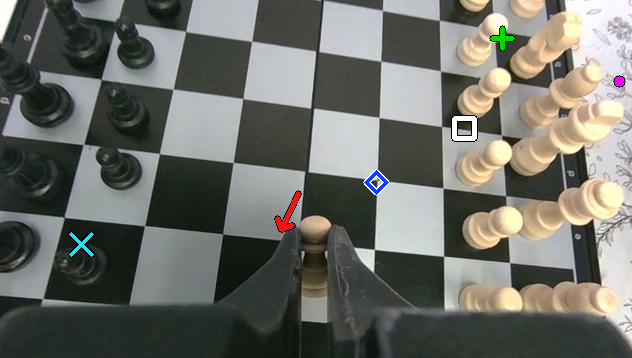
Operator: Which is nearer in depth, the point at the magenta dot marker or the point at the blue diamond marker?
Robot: point at the blue diamond marker
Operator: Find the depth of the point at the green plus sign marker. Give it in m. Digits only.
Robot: 0.225
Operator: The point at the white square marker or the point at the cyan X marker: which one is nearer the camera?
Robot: point at the cyan X marker
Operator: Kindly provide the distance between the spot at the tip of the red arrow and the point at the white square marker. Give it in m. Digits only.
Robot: 0.103
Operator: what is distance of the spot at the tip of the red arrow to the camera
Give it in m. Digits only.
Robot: 0.176
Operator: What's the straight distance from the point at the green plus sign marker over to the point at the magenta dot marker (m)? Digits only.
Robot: 0.088
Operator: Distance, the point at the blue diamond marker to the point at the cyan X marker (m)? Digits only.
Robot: 0.125
